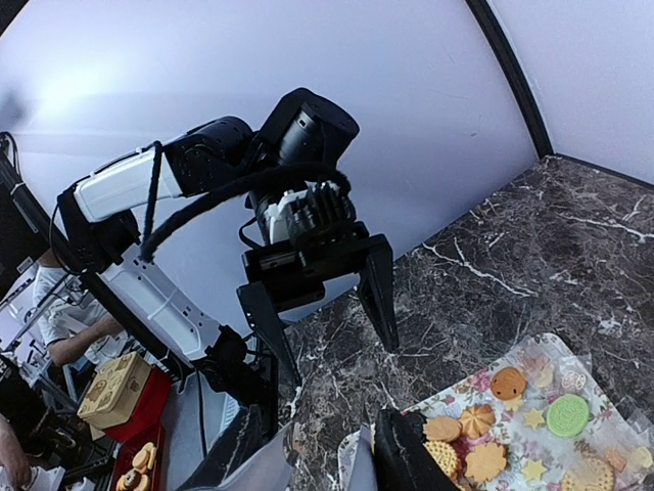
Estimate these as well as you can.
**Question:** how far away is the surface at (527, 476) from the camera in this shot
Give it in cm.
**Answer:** 23.5 cm

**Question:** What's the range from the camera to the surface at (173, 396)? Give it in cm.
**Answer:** 75.1 cm

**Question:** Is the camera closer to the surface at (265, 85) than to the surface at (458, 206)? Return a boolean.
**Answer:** true

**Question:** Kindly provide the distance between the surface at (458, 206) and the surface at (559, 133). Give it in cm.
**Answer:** 28.1 cm

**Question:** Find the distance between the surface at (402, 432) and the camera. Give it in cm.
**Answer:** 7.6 cm

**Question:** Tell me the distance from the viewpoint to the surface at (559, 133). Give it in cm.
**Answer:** 58.6 cm

